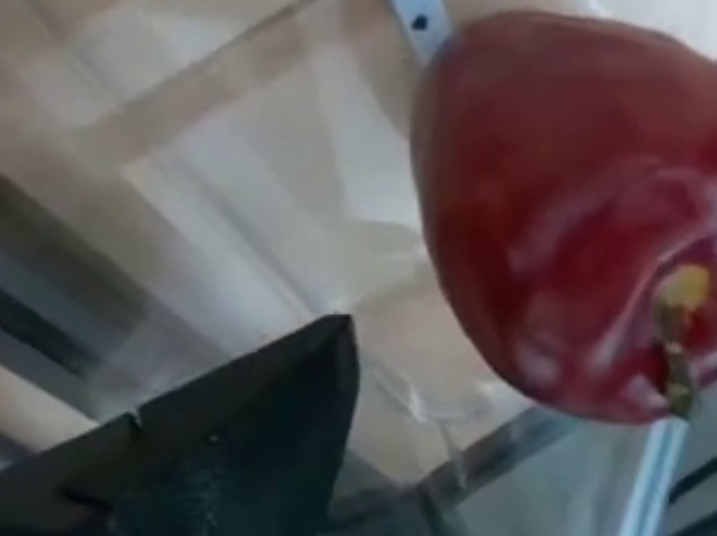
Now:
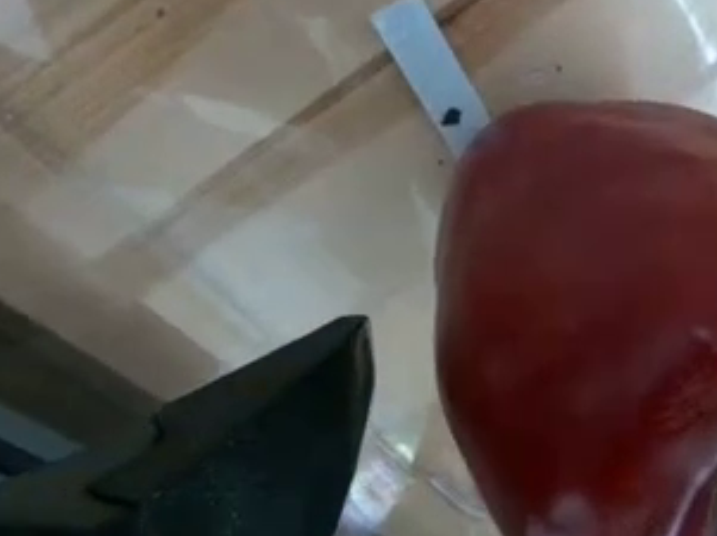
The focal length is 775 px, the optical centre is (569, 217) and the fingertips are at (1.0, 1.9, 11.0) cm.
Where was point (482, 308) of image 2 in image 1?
[468, 156]
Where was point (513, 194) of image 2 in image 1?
[491, 73]
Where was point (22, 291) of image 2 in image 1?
[8, 154]
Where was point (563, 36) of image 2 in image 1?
out of view
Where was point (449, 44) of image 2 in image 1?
out of view
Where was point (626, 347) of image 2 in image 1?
[591, 172]
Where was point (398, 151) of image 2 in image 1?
[369, 51]
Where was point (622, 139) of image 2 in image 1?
[583, 33]
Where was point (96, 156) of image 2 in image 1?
[94, 30]
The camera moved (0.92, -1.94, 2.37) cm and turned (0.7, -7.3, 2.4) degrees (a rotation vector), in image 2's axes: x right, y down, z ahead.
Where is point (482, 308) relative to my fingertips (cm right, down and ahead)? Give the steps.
Same point in image 1: (468, 156)
Lens distortion: small
Corrected for the turn = (468, 156) rotated by (-0.7, 7.3, -2.4) degrees = (565, 168)
Disparity in y = 168 - 308 = -140 px
Pixels from centre = 168 - 217 = -49 px
Depth = (focal length * move down - pixels from centre * move ahead) / disparity = (775 * (-1.94) - (-49) * 2.37) / (-140) = (-1503.5 - (-116.13)) / (-140) = -1387.37 / (-140) = 9.9 cm
Right of the camera = (x - centre x) * depth / focal length = (482 - 569) * 9.9 / 775 = -1.1 cm
Down from the camera = (y - centre y) * depth / focal length = (308 - 217) * 9.9 / 775 = 1.2 cm
From the fingertips = (right, down, depth) - fingertips = (-1.1, 1.2, 9.9) - (1.0, 1.9, 11.0) = (-2.1, -0.7, -1.1) cm
If I closed now, would that point be between the fingertips? maybe
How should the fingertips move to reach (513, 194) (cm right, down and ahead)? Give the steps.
Same point in image 1: (491, 73)
Lens distortion: small
Corrected for the turn = (491, 73) rotated by (-0.7, 7.3, -2.4) degrees = (584, 85)
Disparity in y = 85 - 194 = -109 px
Pixels from centre = 85 - 217 = -132 px
Depth = (focal length * move down - pixels from centre * move ahead) / disparity = (775 * (-1.94) - (-132) * 2.37) / (-109) = (-1503.5 - (-312.84)) / (-109) = -1190.66 / (-109) = 10.9 cm
Right of the camera = (x - centre x) * depth / focal length = (513 - 569) * 10.9 / 775 = -0.8 cm
Down from the camera = (y - centre y) * depth / focal length = (194 - 217) * 10.9 / 775 = -0.3 cm
From the fingertips = (right, down, depth) - fingertips = (-0.8, -0.3, 10.9) - (1.0, 1.9, 11.0) = (-1.8, -2.2, -0.1) cm
If I closed now, would that point be between the fingertips? no
